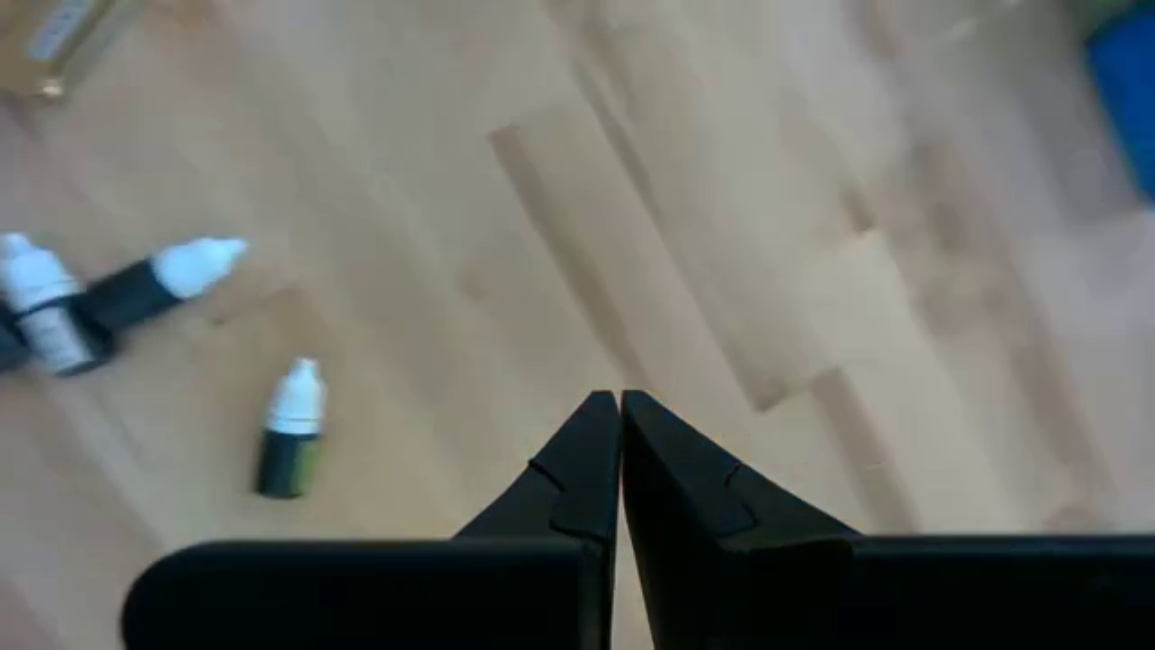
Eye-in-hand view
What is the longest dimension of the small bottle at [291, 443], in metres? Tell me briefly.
The estimated length of the small bottle at [291, 443] is 0.048 metres.

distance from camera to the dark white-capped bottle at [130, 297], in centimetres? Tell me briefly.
The estimated depth of the dark white-capped bottle at [130, 297] from the camera is 19.1 centimetres.

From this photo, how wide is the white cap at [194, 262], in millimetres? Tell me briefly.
A grasp on the white cap at [194, 262] requires a jaw opening of about 16 millimetres.

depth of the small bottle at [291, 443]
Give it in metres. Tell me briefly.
The z-distance from the camera to the small bottle at [291, 443] is 0.202 metres.

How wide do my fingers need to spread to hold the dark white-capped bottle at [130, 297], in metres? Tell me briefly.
The true width of the dark white-capped bottle at [130, 297] is 0.017 metres.

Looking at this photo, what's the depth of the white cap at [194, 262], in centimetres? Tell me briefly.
In camera coordinates, the white cap at [194, 262] has a depth of 19.5 centimetres.

